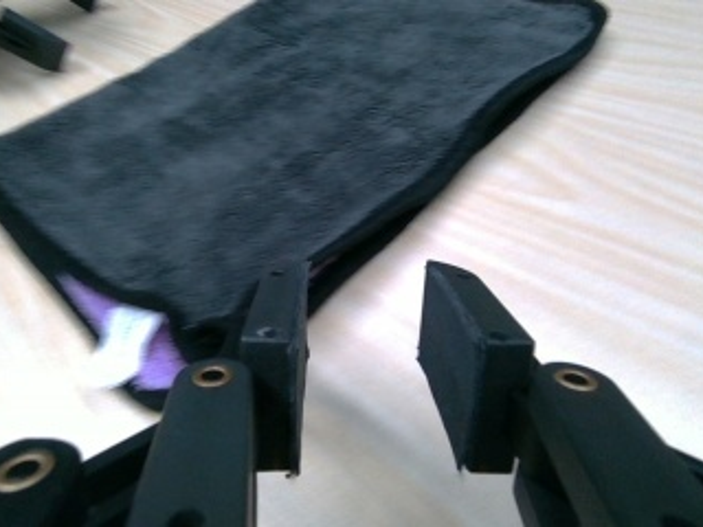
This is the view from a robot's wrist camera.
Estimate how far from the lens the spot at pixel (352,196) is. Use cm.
19.9 centimetres
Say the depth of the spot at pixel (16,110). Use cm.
27.3 centimetres
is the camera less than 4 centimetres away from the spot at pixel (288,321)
no
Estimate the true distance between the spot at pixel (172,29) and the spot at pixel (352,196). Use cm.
22.6 centimetres
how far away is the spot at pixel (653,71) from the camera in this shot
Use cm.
25.0 centimetres
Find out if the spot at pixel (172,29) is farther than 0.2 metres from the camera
yes
